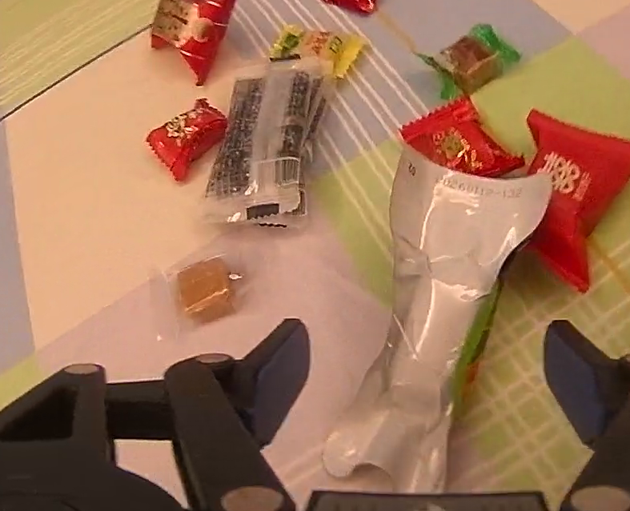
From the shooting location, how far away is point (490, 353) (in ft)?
0.646

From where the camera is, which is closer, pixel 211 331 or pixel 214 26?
pixel 211 331

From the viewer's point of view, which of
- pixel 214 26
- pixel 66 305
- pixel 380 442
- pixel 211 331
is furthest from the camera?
pixel 214 26

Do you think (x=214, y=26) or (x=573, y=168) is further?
(x=214, y=26)

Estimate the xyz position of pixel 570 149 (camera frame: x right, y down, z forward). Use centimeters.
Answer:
(9.1, -3.7, 19.9)

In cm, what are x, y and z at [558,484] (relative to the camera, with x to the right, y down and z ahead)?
(7.3, 7.5, 16.9)

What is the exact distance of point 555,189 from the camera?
190mm

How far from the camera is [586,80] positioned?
0.242 metres

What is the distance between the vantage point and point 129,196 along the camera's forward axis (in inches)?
10.91

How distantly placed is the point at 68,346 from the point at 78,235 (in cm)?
5.7

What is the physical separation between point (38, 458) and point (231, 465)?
1.05 inches

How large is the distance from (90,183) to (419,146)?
0.543 feet

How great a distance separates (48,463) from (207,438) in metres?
0.023

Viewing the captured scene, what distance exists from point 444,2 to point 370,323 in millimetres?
182

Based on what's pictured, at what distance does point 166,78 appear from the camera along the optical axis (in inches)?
12.35

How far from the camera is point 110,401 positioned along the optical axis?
3.68 inches

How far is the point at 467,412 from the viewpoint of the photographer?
190 millimetres

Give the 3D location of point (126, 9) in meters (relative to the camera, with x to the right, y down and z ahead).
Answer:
(-0.131, -0.157, 0.362)

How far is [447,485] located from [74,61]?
0.323 meters

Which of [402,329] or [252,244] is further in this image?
[252,244]

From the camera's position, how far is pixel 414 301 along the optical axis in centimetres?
18.3

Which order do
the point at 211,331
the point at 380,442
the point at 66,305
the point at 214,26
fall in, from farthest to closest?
the point at 214,26
the point at 66,305
the point at 211,331
the point at 380,442

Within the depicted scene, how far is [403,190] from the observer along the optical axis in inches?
7.72
